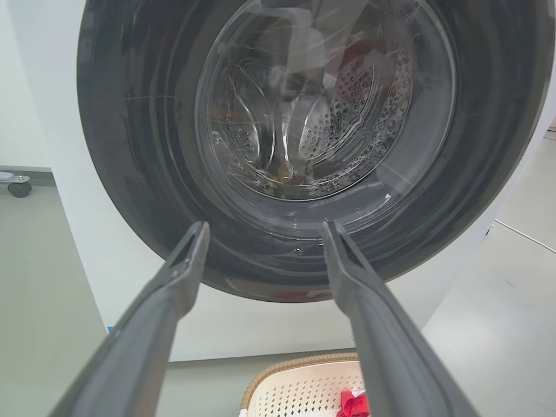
Distance of the spot at (113, 43) relative to the spot at (489, 201)?
Options: 47.4 centimeters | 104.1 centimeters | 32.0 centimeters | 70.3 centimeters
Answer: 47.4 centimeters
Check whether the distance from the camera to the spot at (113, 43) is below 19 centimeters.
Options: No | Yes
Answer: No
Tell me the distance from the viewpoint to the spot at (278, 212).
Options: 41.6 centimeters | 19.6 centimeters
Answer: 41.6 centimeters
Judging by depth only, is the spot at (497, 353) nearer to the viewer than the spot at (489, 201)?
Options: Yes | No
Answer: No
Guess how far the spot at (433, 217) is from the lens.
Options: 25.2 centimeters | 68.5 centimeters | 41.5 centimeters
Answer: 41.5 centimeters
Which would the camera see as farther away: the spot at (119, 119) or the spot at (417, 301)?
Options: the spot at (119, 119) | the spot at (417, 301)
Answer: the spot at (417, 301)
How far is the spot at (278, 212) away from the spot at (119, 119)?
Options: 36.2 centimeters | 56.3 centimeters | 23.3 centimeters
Answer: 23.3 centimeters
